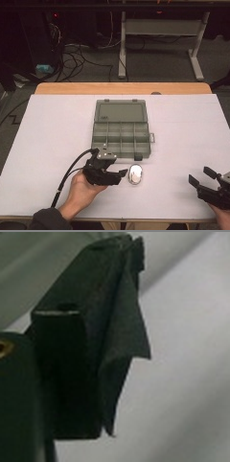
depth of the point at x=68, y=426:
8.7 centimeters
the point at x=104, y=456-the point at x=15, y=381 closer to camera:
the point at x=15, y=381
range to the point at x=127, y=411:
14.1 centimeters
the point at x=43, y=261 distance to camera:
13.5 centimeters
viewer distance to the point at x=163, y=408:
14.0 centimeters
viewer distance to the point at x=96, y=416:
8.5 centimeters
distance the point at x=68, y=426 to the point at x=104, y=456:
5.3 centimeters
